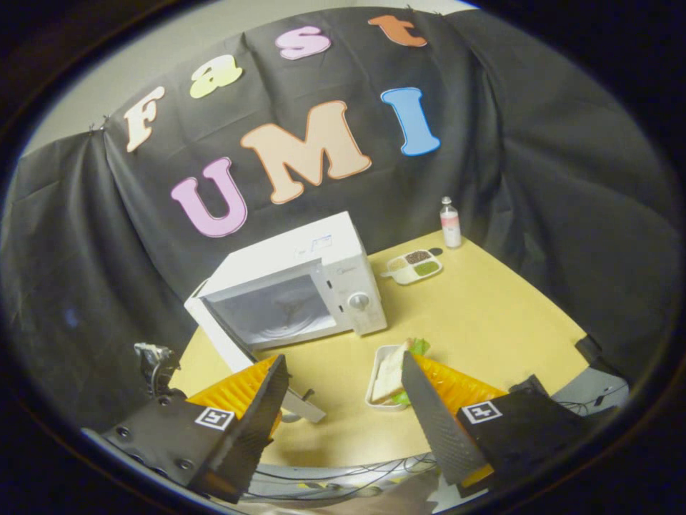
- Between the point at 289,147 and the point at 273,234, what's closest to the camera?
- the point at 289,147
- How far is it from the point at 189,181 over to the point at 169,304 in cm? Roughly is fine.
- approximately 67 centimeters
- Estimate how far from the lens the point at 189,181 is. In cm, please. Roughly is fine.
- approximately 66 centimeters
